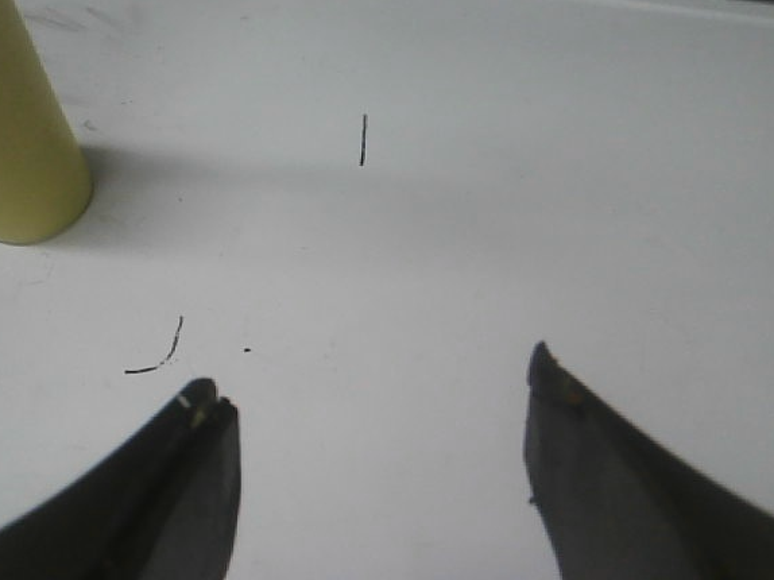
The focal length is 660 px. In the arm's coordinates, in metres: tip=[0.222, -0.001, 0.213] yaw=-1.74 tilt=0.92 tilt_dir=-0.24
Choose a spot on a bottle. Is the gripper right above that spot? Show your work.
Bottle: at (14, 171)
Where the gripper would land: (344, 561)
Error right in the picture ≈ -0.148 m
Error up in the picture ≈ 0.149 m
Picture right, in the arm's axes = (cos(yaw), sin(yaw)) = (cos(-1.74), sin(-1.74)) = (-0.168, -0.986)
Picture up, in the arm's axes = (-sin(yaw), cos(yaw)) = (0.986, -0.168)
Move = error right × picture right + error up × picture up = -0.148 × (-0.168, -0.986) + 0.149 × (0.986, -0.168) = (0.172, 0.121) m
Target = tip + move = (0.222, -0.001) + (0.172, 0.121) = (0.394, 0.120) m
Distance to move = √(0.172² + 0.121²) = 0.210 m
Lined up (within 0.02 m)? 0.210 ≥ 0.02, so no
